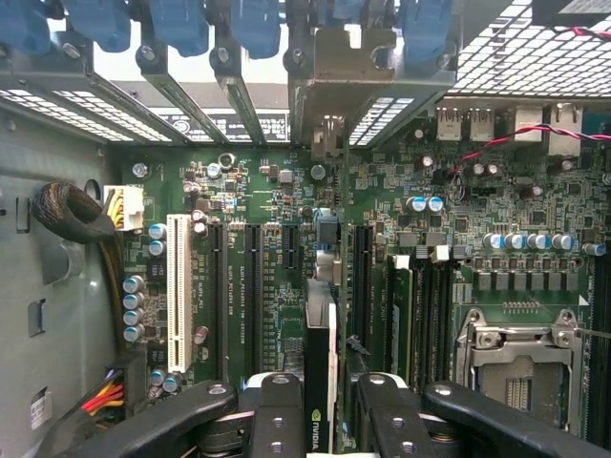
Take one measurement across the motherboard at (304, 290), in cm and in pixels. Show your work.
Physical span ≈ 27.3 cm
Opposite edges: (123, 302), (594, 271)
Span in pixels = √((594 - 123)² + (302 - 271)²) = 472 px
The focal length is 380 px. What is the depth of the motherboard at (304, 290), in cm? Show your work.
Depth = focal length × physical span / span in pixels = 380 × 27.3 / 472 = 22.0 cm
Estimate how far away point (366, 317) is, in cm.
21.4
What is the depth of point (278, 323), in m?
0.217
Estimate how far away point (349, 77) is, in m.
0.101
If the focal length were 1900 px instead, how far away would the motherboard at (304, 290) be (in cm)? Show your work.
Depth = focal length × physical span / span in pixels = 1900 × 27.3 / 472 = 109.9 cm
